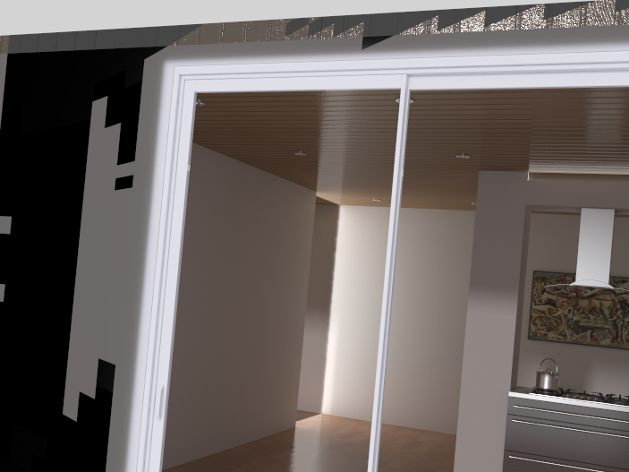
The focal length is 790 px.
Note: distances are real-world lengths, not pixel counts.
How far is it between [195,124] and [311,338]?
505 cm

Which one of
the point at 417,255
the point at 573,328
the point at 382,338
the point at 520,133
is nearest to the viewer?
the point at 382,338

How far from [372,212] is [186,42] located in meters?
6.48

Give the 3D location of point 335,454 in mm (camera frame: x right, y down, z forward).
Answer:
(201, 2129, 7668)

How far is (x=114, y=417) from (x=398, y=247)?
6.54 metres

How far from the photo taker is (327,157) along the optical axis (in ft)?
22.0

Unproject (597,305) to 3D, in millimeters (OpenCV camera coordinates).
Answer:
(3188, 790, 9047)

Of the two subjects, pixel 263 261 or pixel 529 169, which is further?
pixel 263 261

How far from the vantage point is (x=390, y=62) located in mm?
3457

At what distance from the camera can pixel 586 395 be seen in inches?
253

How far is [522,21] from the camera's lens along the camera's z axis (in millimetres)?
3262

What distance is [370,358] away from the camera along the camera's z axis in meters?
9.97

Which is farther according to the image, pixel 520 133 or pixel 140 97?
pixel 520 133

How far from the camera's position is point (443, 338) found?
9.66m

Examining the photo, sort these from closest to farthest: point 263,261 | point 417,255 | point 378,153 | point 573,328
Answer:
point 378,153, point 263,261, point 573,328, point 417,255

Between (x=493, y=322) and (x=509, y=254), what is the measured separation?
57cm

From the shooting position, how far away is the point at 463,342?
957 centimetres

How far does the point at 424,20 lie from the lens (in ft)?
11.2

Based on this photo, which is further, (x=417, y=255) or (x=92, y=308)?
(x=417, y=255)

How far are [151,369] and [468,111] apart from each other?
236cm

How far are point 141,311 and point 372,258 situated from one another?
255 inches

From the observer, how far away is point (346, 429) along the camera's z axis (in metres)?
9.14

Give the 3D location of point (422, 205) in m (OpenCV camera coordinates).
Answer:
(1.29, -0.36, 9.59)
